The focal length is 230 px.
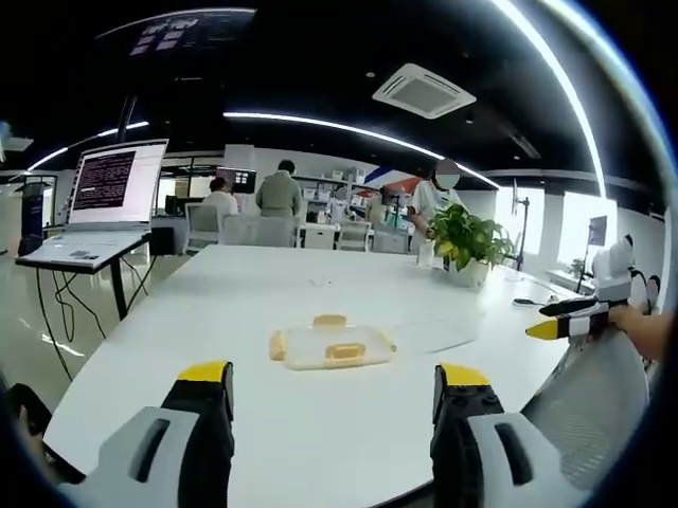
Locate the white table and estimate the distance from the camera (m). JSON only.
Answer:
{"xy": [212, 318], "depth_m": 0.385}

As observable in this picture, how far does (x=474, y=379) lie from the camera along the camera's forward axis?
0.272 feet

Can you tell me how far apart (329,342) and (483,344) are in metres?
0.327

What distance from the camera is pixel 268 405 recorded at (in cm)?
21.3

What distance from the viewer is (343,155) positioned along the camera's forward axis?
5.720m

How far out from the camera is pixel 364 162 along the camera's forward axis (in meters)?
6.021

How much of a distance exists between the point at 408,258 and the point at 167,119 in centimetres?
515.3

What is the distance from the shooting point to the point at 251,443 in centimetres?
15.5

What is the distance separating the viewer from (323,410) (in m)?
0.220

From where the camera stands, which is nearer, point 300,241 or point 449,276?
point 449,276

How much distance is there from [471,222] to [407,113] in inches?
132.88

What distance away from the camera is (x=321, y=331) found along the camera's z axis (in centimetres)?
39.6

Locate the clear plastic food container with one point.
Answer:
(329, 345)

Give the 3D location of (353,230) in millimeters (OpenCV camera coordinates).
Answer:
(267, -473, 3314)

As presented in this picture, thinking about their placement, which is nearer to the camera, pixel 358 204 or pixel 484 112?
pixel 484 112

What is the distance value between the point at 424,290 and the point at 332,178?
5510mm

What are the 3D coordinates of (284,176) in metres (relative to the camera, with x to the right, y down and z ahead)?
(-0.621, -1.049, 2.557)

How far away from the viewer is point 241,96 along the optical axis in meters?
2.720

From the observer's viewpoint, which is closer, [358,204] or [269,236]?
[269,236]
